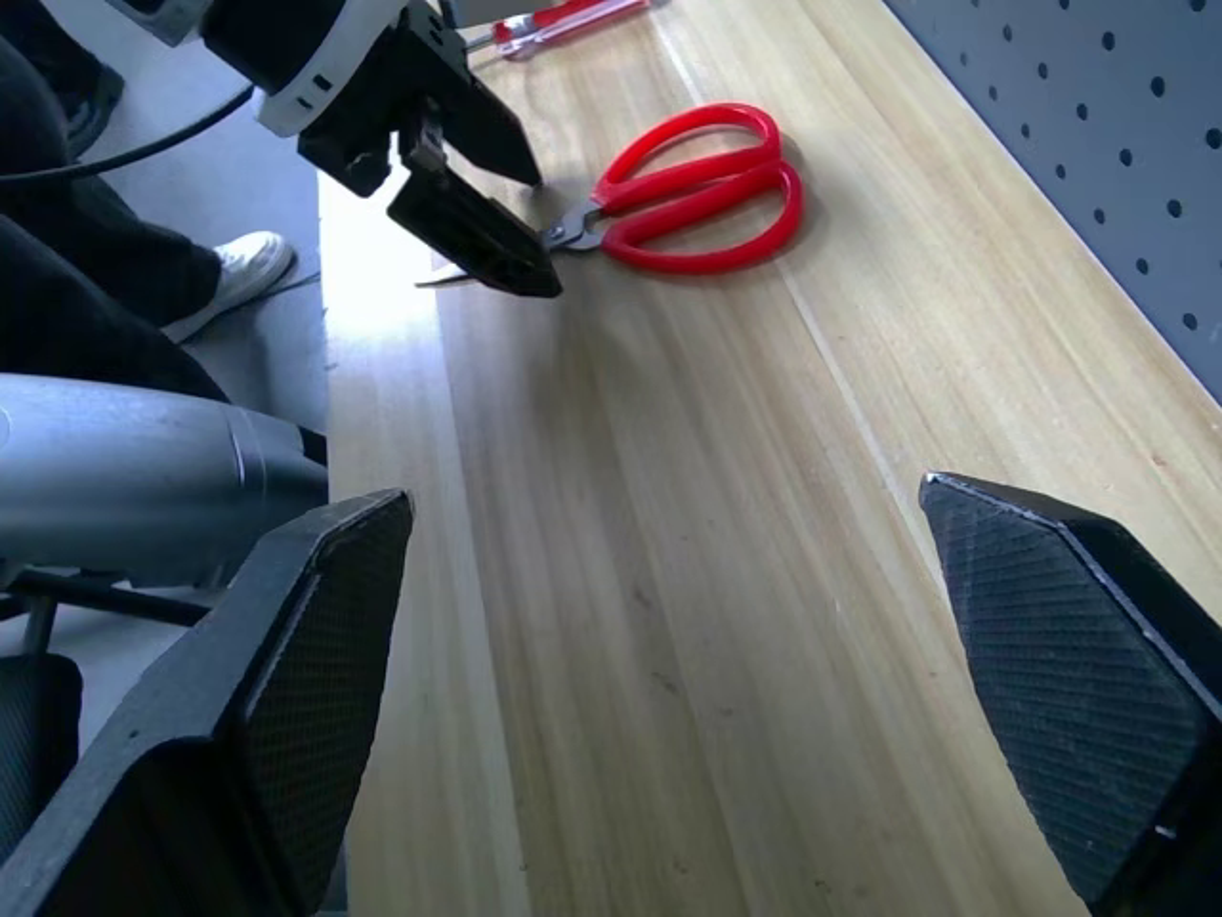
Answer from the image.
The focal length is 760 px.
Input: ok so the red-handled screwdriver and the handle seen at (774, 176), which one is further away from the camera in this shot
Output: the red-handled screwdriver
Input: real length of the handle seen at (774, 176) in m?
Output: 0.07 m
